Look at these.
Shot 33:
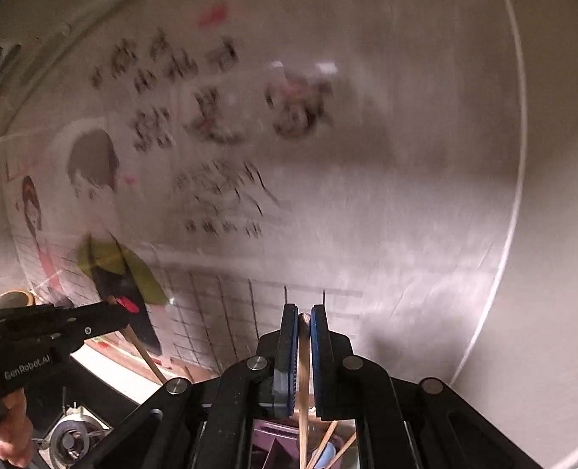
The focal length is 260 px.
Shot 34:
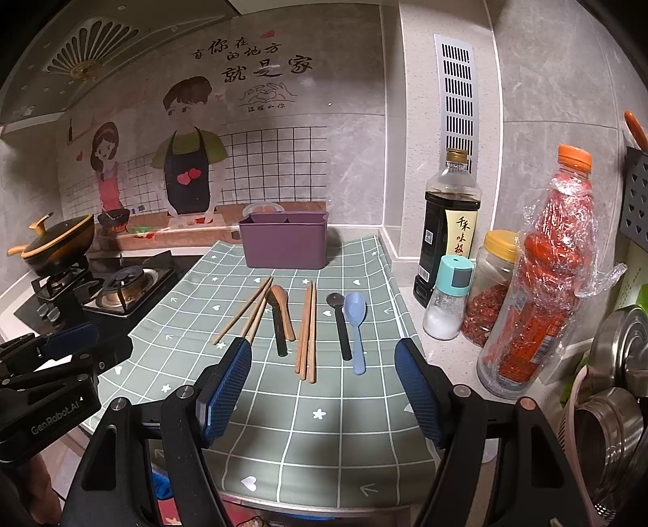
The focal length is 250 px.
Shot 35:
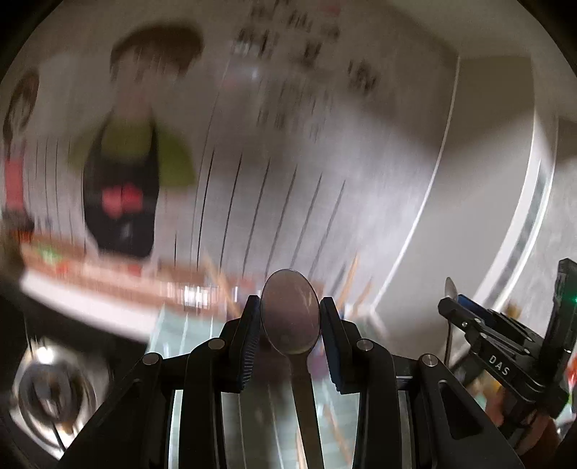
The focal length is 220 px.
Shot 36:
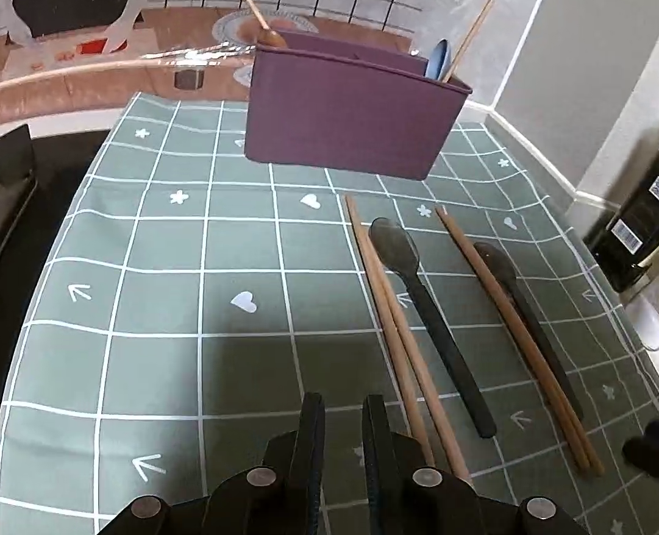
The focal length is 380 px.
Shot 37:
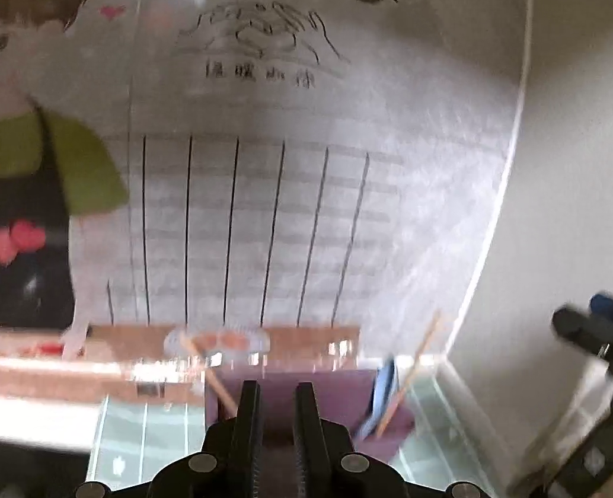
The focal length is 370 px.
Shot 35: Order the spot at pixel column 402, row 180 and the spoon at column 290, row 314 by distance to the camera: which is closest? spoon at column 290, row 314
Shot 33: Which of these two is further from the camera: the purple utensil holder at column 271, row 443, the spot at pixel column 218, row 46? purple utensil holder at column 271, row 443
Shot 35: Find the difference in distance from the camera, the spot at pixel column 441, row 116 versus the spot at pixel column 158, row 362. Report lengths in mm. 238
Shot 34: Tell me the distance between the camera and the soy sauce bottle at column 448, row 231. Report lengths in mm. 334
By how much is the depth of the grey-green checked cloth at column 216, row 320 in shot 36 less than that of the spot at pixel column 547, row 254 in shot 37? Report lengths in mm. 130
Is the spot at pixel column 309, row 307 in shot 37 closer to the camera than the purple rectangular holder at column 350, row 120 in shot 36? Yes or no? No.
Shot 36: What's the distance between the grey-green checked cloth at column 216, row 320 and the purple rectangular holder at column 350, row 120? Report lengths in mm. 201
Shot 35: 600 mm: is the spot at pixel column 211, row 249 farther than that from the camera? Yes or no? No.
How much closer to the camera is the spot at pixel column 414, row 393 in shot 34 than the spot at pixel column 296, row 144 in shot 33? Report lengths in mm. 127
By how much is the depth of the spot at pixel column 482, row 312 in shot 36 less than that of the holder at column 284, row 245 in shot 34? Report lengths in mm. 273
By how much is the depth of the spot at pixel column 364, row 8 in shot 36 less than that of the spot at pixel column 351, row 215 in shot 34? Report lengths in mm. 280
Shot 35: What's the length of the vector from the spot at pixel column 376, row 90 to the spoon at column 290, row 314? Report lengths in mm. 346
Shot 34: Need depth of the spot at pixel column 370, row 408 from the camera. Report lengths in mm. 241
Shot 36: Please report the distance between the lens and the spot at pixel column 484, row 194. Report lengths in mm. 372
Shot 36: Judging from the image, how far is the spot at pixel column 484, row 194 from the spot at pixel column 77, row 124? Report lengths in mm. 447
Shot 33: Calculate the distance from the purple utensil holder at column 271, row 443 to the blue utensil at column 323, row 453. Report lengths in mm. 77
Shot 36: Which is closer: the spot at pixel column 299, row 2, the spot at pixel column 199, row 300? spot at pixel column 199, row 300
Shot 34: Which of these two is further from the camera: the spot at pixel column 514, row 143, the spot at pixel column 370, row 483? spot at pixel column 514, row 143
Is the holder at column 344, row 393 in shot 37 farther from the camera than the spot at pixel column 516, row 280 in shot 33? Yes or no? Yes.
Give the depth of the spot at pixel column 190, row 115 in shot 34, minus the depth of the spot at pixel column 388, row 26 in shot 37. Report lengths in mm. 217
